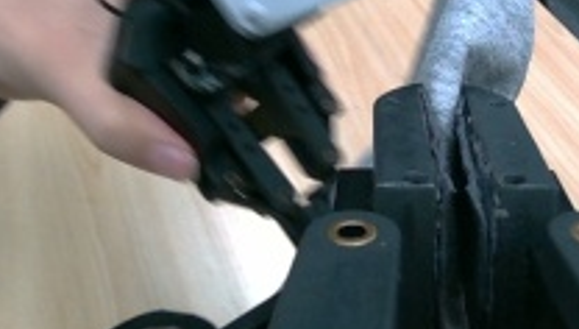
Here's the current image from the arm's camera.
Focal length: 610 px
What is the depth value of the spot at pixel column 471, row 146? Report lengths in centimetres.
Close to 8.9 centimetres.
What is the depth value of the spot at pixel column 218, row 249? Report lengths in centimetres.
Close to 43.5 centimetres.
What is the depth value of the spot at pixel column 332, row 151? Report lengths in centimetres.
Close to 25.6 centimetres.
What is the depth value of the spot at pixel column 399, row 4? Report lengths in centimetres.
Close to 61.2 centimetres.
